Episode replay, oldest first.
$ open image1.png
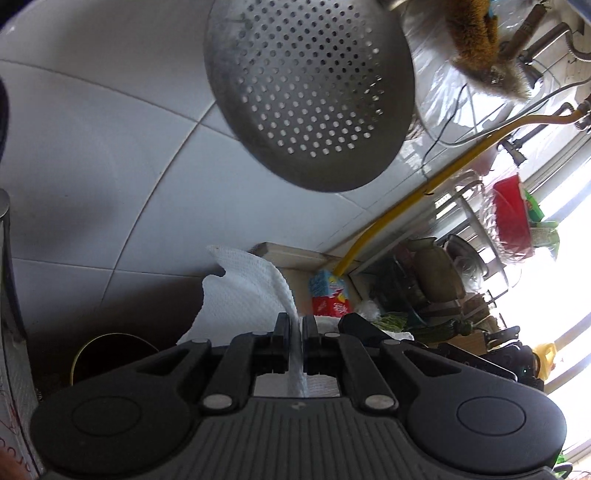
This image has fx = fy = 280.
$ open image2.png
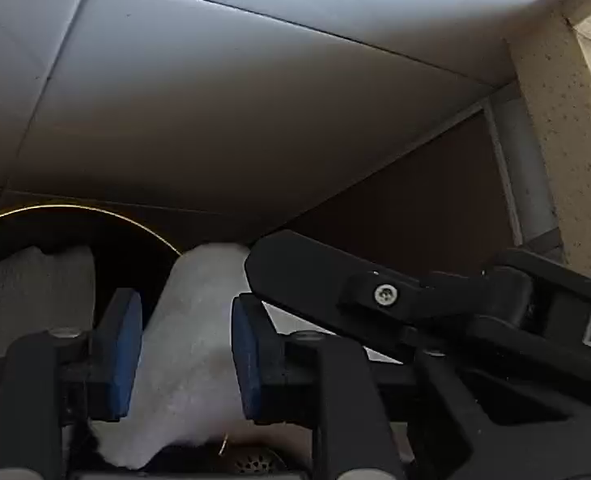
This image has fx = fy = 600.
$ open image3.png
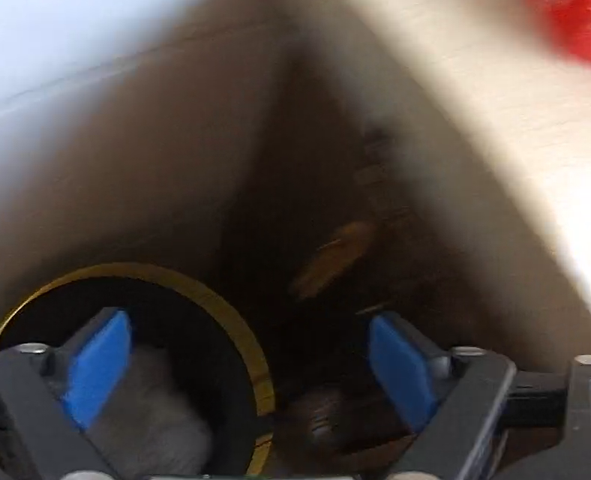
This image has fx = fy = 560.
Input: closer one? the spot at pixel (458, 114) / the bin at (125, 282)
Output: The spot at pixel (458, 114).
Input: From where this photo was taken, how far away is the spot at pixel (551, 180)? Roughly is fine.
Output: Approximately 21 cm.
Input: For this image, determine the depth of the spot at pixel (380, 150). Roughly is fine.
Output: Approximately 29 cm.
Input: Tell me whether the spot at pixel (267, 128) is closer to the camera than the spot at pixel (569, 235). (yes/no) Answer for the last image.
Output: No.
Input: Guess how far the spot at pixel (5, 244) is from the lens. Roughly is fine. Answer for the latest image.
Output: Approximately 37 cm.
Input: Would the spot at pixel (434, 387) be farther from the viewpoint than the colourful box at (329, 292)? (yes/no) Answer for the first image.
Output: No.
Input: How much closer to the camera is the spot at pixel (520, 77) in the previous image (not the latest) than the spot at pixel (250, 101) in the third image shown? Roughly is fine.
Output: 10 cm.
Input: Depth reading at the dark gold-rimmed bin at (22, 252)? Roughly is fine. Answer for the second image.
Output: Approximately 39 cm.
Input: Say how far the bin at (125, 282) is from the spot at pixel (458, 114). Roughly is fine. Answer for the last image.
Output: Approximately 30 cm.
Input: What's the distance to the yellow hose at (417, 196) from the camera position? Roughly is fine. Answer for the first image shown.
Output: Approximately 46 cm.
